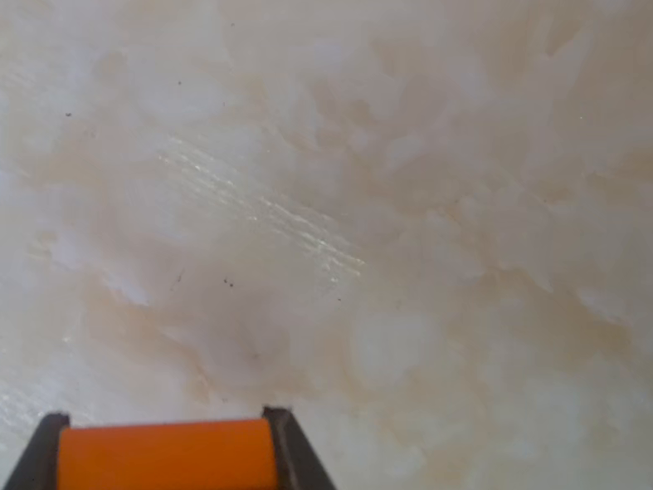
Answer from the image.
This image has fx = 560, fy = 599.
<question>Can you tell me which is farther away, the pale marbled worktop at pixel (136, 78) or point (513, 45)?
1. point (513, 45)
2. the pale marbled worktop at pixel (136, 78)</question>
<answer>1</answer>
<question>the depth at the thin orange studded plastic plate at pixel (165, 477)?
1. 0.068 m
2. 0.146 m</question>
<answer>1</answer>
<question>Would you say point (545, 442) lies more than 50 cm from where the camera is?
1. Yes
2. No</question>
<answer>2</answer>
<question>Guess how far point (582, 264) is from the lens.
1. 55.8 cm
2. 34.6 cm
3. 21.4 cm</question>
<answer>3</answer>
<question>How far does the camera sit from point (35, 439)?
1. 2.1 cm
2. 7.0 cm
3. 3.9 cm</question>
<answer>2</answer>
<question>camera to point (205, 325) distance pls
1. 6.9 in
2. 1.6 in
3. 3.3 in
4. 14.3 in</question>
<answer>1</answer>
